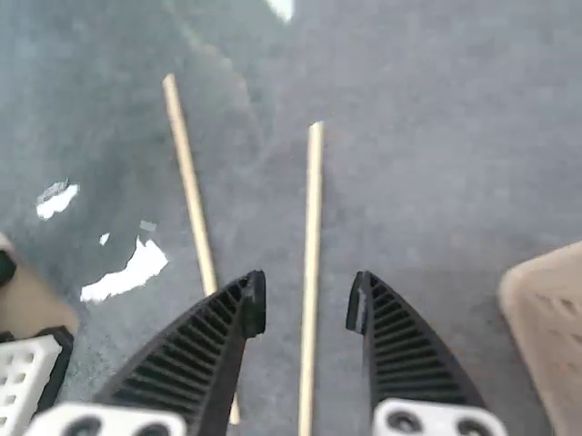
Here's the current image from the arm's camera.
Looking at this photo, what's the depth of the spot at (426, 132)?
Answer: 0.239 meters
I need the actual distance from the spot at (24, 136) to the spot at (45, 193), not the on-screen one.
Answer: 0.036 meters
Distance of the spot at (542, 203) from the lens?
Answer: 0.235 meters
